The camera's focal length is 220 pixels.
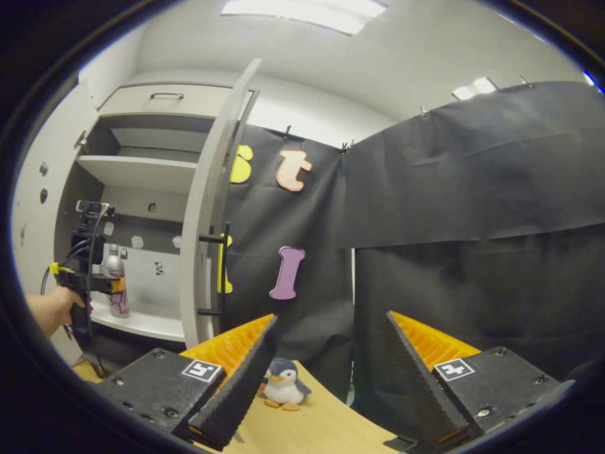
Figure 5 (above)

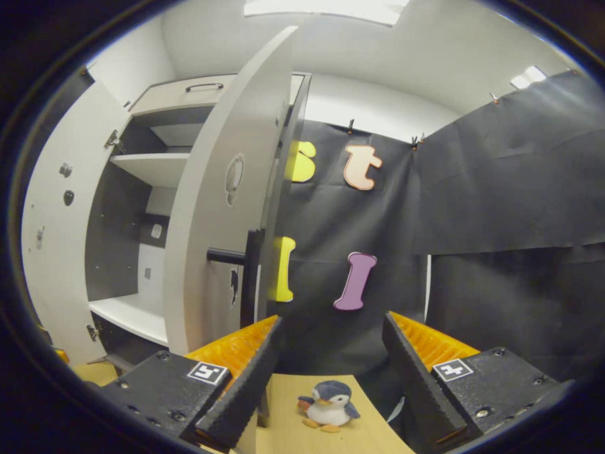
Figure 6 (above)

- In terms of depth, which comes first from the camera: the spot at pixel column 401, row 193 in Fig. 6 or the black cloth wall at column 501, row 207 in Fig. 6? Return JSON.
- {"value": "black cloth wall at column 501, row 207 in Fig. 6"}
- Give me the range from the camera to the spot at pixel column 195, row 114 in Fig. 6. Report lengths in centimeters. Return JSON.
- {"value_cm": 44.1}
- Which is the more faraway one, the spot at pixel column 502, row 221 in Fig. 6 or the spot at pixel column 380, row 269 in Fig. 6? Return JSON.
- {"value": "spot at pixel column 380, row 269 in Fig. 6"}
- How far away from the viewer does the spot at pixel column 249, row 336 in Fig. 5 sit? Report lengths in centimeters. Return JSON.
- {"value_cm": 11.2}
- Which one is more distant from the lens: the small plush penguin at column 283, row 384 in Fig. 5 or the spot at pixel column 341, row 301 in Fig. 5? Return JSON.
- {"value": "spot at pixel column 341, row 301 in Fig. 5"}
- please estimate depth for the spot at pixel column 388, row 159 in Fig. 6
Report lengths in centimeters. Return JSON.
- {"value_cm": 102.0}
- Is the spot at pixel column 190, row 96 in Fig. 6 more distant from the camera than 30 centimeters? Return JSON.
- {"value": true}
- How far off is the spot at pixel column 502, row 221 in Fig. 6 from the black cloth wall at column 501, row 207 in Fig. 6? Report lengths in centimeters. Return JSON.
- {"value_cm": 5.4}
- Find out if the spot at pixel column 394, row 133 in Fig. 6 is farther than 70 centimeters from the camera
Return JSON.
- {"value": true}
